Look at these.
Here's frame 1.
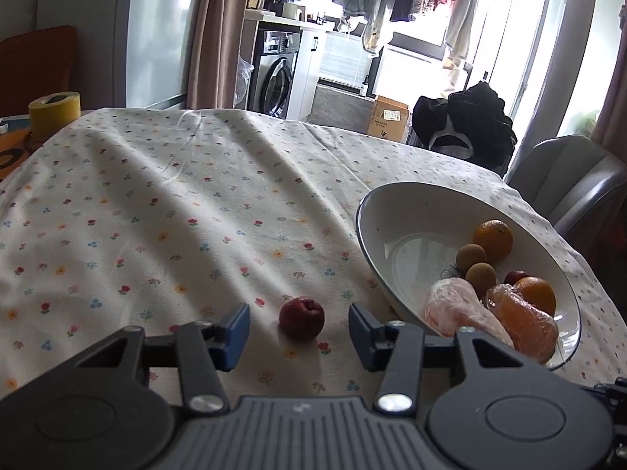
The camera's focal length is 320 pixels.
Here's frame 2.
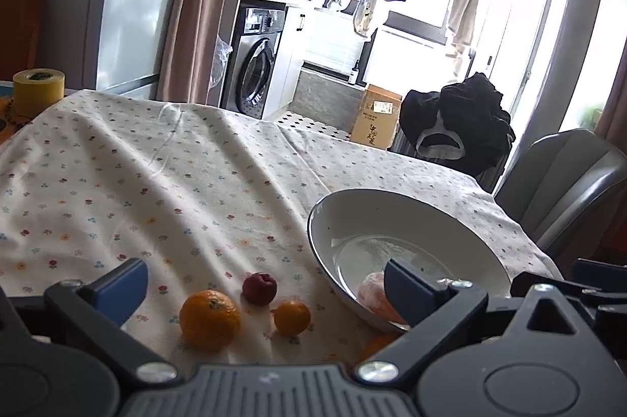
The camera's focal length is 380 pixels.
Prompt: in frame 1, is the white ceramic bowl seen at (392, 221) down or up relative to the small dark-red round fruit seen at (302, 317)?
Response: up

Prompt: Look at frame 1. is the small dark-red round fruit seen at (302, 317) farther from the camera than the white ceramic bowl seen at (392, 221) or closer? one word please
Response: closer

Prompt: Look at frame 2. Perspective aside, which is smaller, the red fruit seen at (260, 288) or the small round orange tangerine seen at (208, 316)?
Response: the red fruit

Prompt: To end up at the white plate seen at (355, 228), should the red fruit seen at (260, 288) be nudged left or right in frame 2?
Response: right

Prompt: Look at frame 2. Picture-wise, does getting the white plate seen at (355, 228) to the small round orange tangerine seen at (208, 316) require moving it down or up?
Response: down

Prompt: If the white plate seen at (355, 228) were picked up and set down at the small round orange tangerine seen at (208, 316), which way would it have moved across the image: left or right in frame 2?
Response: left

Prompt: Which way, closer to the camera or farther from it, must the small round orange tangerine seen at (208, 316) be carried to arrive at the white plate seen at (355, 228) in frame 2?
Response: farther

